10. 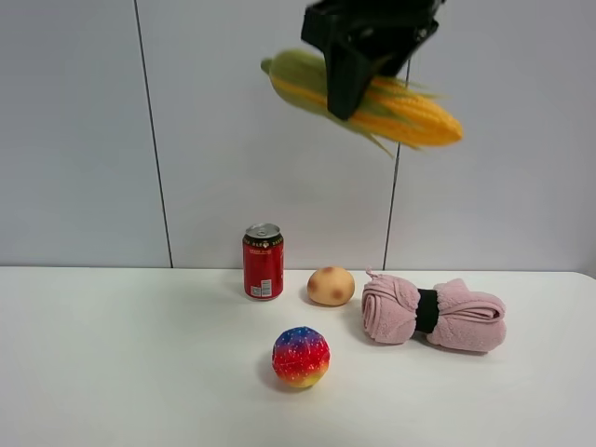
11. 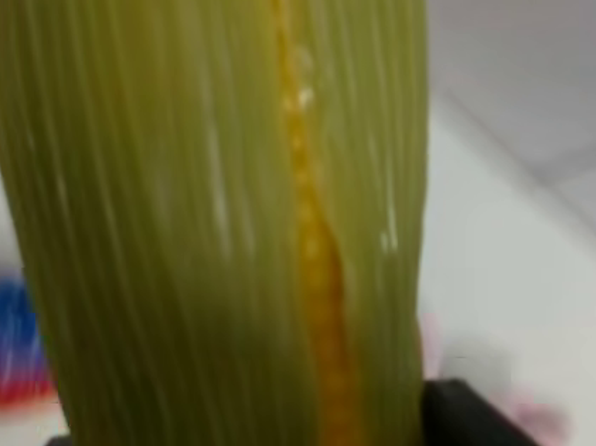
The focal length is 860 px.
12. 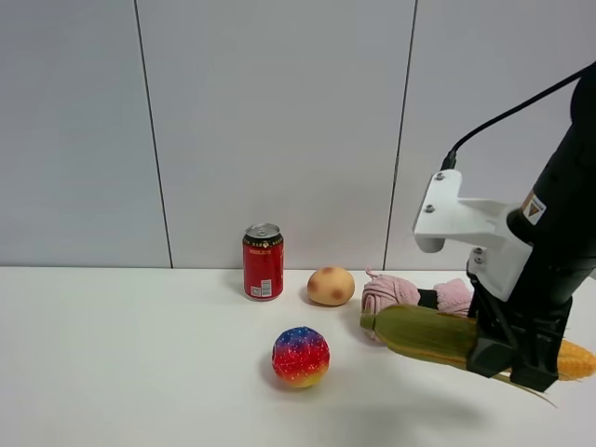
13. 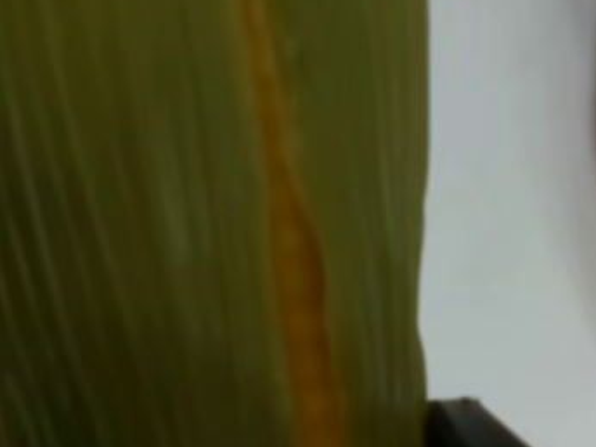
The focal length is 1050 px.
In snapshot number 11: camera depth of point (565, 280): 19.5 in
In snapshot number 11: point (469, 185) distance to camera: 19.3 in
